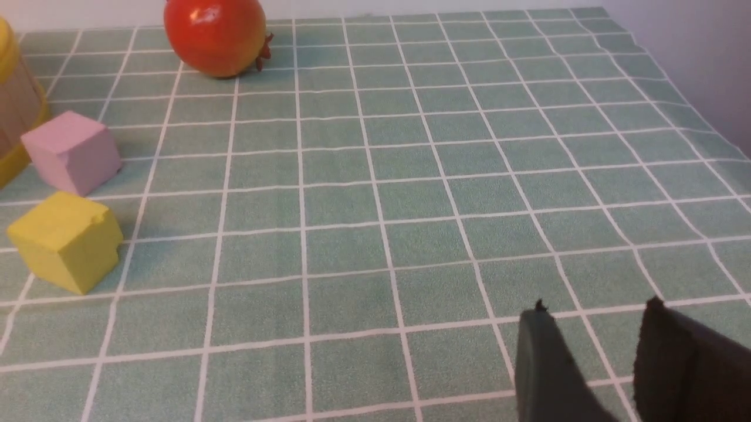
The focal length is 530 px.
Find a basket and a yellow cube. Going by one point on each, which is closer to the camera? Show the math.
Basket: pixel (24, 107), depth ≈ 35.3 cm
Yellow cube: pixel (66, 235), depth ≈ 26.6 cm
Comparison: 26.6 < 35.3
Answer: yellow cube
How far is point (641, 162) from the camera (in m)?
0.383
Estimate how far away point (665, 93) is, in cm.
45.5
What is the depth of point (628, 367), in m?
0.260
